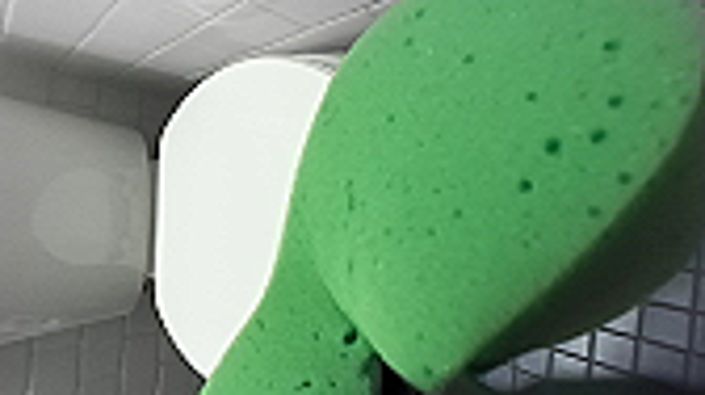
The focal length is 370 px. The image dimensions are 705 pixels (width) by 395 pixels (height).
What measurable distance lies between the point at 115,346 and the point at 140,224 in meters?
0.36

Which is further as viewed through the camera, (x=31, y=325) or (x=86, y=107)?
(x=86, y=107)

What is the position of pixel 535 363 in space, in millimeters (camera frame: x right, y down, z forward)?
(307, 259, 581)

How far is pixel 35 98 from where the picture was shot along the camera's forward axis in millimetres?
658

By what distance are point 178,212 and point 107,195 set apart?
12.9 centimetres

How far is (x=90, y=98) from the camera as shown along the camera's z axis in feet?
2.34

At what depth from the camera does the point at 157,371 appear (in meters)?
0.85

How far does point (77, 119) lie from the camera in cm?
59.7

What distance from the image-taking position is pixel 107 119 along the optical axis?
0.73 metres

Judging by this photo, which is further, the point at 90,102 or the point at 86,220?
the point at 90,102

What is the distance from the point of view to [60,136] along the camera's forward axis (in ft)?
1.83

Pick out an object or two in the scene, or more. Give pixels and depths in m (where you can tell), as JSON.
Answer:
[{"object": "lid", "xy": [224, 212]}, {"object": "tank", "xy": [69, 220], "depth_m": 0.542}]

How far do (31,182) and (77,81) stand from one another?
27.9 cm

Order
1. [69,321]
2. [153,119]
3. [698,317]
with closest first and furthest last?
1. [698,317]
2. [69,321]
3. [153,119]

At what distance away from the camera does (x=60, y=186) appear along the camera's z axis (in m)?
0.54

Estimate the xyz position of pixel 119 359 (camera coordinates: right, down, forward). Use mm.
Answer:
(-485, 345, 792)

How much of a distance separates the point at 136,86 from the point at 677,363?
1.01 meters

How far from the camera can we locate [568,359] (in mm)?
554
